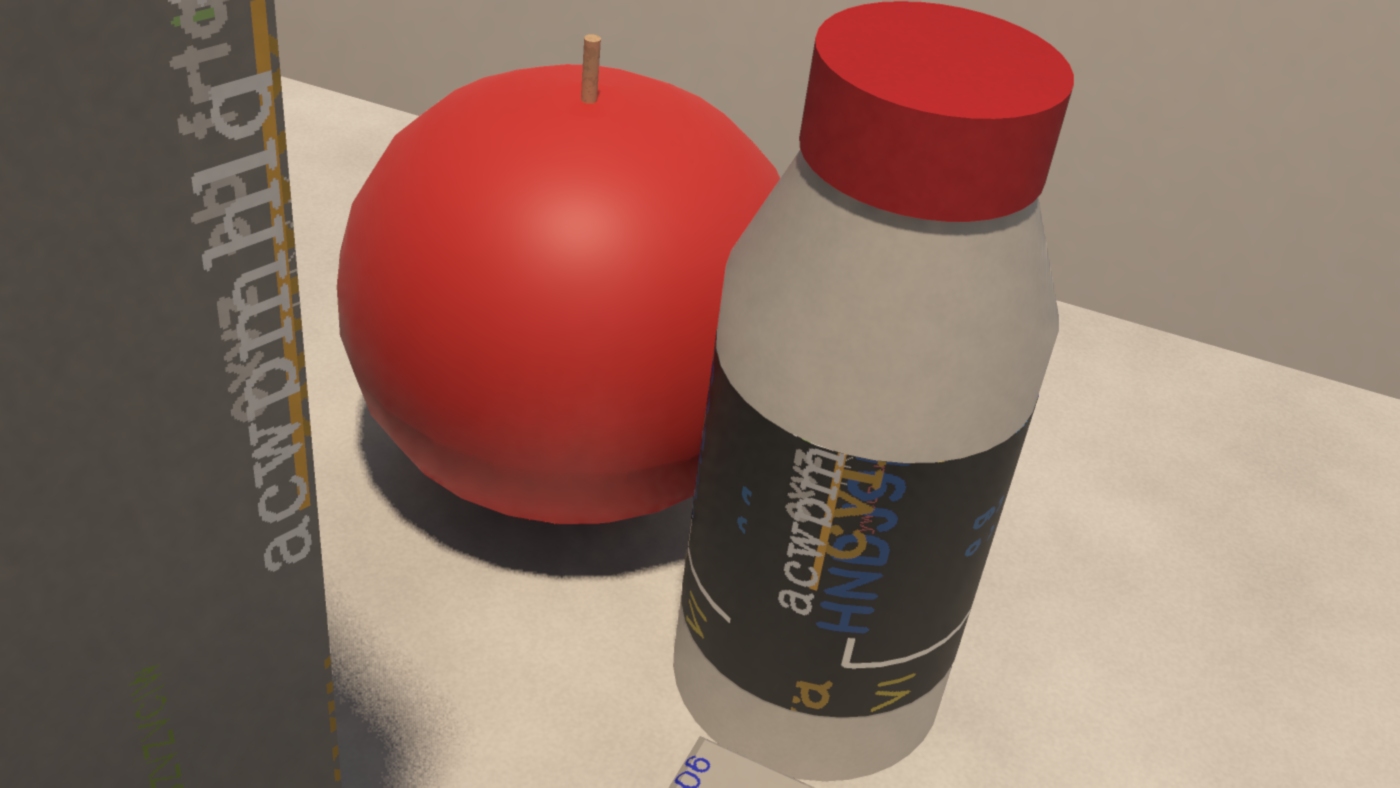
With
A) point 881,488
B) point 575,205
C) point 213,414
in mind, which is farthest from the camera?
point 575,205

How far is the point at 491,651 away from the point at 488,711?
1.2 centimetres

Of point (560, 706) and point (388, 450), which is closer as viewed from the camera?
point (560, 706)

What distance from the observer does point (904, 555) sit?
18.7 centimetres

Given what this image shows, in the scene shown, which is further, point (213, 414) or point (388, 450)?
point (388, 450)

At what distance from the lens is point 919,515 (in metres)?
0.18

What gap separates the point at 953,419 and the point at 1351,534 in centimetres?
13.8

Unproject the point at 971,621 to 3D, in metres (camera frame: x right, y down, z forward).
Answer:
(0.046, 0.039, 0.245)

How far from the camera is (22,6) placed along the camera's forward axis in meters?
0.08

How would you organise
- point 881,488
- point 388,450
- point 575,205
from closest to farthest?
point 881,488 → point 575,205 → point 388,450

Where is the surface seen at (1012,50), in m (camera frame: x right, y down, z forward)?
(0.037, -0.040, 0.169)

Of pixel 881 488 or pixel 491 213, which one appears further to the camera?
pixel 491 213

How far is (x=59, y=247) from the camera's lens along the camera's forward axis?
0.09 metres

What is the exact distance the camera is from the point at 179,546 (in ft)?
0.37

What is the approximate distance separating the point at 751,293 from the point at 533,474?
0.188ft

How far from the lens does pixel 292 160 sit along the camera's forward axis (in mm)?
338

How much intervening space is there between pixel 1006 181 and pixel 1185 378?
0.16m

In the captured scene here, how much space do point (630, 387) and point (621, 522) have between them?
5.1 centimetres

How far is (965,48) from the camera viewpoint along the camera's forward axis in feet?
0.55

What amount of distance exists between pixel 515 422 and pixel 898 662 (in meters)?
0.07

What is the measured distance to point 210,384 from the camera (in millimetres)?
107

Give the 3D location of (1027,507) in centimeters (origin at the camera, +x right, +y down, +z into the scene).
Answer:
(6.1, 2.1, 26.9)

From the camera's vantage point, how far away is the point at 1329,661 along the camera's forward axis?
246 millimetres
